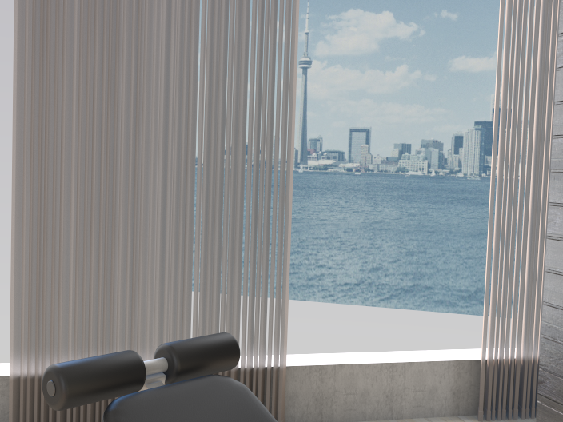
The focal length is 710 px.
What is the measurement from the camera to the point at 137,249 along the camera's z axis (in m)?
2.79

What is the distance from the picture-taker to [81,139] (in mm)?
2688

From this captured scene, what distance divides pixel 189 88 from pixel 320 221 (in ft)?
98.1

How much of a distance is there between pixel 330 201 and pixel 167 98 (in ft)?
97.7

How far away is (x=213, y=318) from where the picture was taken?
9.44 ft

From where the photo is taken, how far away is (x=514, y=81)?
3.25 metres

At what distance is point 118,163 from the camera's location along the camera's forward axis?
9.04 feet

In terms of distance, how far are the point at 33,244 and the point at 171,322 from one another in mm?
622

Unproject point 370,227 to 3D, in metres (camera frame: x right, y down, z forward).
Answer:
(3.97, 0.73, 32.12)

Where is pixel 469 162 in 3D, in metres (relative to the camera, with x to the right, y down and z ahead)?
(8.01, -2.08, 31.04)

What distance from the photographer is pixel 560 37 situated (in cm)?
271

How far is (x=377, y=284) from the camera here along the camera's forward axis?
106 feet

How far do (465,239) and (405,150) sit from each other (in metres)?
4.62

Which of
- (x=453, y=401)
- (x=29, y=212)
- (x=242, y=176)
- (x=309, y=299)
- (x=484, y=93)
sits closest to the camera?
(x=29, y=212)

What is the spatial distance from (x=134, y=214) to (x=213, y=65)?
668 mm

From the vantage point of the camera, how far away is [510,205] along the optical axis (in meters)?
3.24

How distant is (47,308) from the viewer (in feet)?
8.84

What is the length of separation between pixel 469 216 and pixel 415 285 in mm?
3780

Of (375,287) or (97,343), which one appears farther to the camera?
(375,287)

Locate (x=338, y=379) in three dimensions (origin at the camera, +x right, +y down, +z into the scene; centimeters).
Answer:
(25, 74, 314)

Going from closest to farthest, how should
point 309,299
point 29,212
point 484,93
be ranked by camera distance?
1. point 29,212
2. point 484,93
3. point 309,299

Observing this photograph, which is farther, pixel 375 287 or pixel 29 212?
pixel 375 287

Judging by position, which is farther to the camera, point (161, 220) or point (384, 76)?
point (384, 76)
